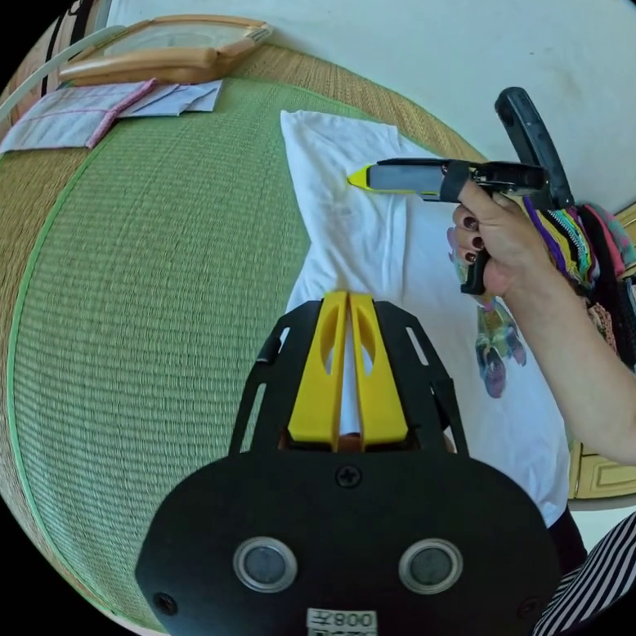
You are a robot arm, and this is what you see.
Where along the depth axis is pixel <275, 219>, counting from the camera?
Approx. 18.5 cm

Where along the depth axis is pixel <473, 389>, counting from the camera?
Approx. 21.3 cm

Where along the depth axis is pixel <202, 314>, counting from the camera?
Approx. 14.7 cm

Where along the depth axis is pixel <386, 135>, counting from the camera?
Approx. 28.6 cm

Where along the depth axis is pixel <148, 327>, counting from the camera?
Approx. 13.1 cm

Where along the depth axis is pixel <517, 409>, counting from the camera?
Approx. 23.0 cm

